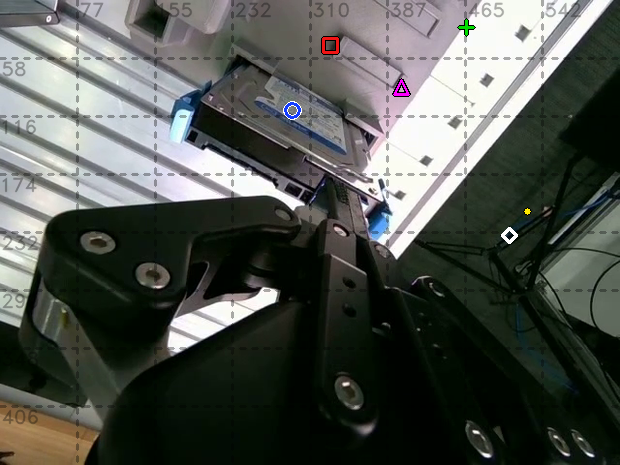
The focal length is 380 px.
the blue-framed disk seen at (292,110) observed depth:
230mm.
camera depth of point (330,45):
292mm.
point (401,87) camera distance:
304mm.
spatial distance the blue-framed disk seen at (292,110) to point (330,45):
98mm.
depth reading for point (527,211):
1287mm.
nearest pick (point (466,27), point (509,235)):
Point (466,27).
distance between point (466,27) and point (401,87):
64mm.
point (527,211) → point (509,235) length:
143mm.
